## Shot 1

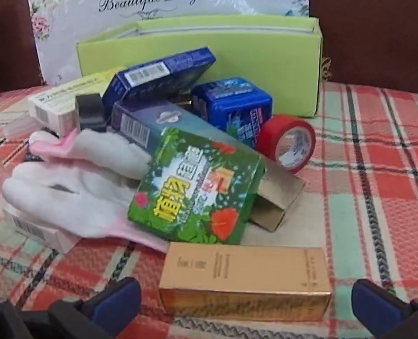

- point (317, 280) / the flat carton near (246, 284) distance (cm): 3
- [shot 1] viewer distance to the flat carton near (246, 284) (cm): 14
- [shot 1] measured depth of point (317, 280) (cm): 14
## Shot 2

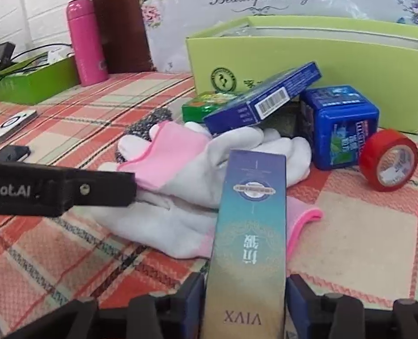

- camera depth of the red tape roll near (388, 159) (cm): 22
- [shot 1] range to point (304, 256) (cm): 15
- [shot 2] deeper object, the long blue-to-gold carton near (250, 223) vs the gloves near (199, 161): gloves
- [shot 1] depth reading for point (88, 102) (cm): 23
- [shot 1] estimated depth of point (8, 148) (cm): 34
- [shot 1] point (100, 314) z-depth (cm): 10
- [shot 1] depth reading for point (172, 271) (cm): 15
